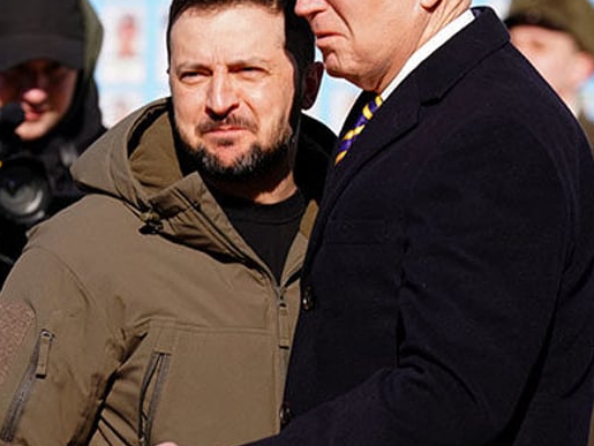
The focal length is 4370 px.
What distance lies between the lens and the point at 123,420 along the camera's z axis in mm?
6069

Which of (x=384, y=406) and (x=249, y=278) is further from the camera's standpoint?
(x=249, y=278)

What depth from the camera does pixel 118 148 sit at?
20.7 ft

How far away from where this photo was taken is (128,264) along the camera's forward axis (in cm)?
610

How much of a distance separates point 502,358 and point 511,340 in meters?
0.03

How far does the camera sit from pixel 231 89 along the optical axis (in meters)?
6.21

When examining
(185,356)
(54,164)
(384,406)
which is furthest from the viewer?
(54,164)

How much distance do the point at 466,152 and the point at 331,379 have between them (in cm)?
39

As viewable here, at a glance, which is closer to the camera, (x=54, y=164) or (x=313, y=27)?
(x=313, y=27)

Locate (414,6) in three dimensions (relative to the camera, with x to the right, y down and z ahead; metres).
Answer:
(0.15, -0.28, 5.56)

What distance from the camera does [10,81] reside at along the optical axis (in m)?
8.48

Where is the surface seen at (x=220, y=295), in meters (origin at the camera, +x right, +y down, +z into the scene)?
(-0.11, 0.10, 6.12)

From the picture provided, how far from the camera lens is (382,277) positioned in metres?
5.32

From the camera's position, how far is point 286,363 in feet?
20.0

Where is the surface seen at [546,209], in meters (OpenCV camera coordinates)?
(0.29, -0.02, 5.17)

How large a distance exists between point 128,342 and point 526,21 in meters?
4.63

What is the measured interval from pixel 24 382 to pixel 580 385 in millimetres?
853

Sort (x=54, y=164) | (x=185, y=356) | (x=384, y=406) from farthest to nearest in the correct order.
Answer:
1. (x=54, y=164)
2. (x=185, y=356)
3. (x=384, y=406)

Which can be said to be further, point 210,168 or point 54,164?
point 54,164

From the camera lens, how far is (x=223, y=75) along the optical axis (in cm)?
621

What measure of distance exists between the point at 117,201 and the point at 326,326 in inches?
36.1

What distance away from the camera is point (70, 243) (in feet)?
20.1

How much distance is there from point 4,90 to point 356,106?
2654 millimetres
